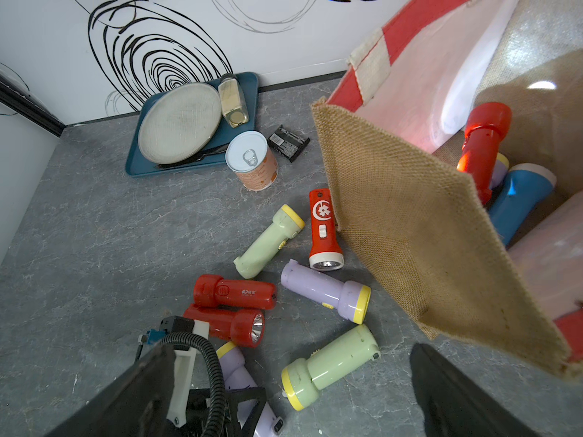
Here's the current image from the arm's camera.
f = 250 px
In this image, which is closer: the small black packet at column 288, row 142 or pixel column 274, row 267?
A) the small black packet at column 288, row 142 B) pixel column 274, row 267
B)
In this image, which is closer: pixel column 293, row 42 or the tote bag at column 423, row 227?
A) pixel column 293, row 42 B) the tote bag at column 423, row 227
B)
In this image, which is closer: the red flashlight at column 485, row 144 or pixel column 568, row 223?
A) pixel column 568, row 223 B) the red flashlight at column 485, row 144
A)
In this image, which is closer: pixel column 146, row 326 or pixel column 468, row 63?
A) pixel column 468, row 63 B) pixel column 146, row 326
A)
